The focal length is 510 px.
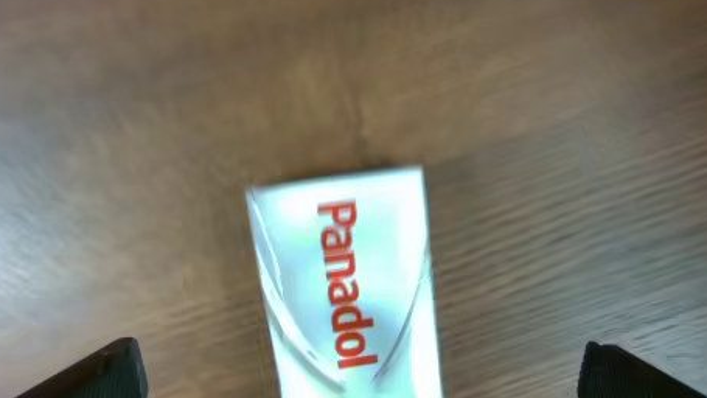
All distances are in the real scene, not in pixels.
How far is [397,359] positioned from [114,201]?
103 mm

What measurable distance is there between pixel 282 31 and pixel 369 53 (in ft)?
0.096

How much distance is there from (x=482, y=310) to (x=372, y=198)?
2.54 inches

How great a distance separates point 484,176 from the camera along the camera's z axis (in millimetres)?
171

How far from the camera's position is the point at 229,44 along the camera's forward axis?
16.4cm

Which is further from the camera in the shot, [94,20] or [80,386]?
[94,20]

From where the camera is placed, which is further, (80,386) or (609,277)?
(609,277)

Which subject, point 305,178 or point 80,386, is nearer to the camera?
point 80,386

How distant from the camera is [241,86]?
0.541 feet

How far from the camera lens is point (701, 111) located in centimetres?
17.4

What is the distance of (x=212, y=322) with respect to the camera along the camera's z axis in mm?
171

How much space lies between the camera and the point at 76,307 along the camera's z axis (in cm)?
16.9

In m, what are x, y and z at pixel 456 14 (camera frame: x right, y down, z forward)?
(0.035, -0.062, 0.166)

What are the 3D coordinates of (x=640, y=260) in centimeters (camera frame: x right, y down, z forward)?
(10.4, 2.2, 17.7)

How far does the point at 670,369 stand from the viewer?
182 mm

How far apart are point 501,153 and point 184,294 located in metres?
0.116

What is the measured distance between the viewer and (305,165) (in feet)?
0.550

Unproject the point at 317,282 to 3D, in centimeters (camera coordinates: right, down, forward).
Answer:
(-1.0, 2.3, 14.4)

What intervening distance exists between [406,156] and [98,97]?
0.101 metres

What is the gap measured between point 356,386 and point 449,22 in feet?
0.390

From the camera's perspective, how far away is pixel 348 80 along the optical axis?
16.6 cm
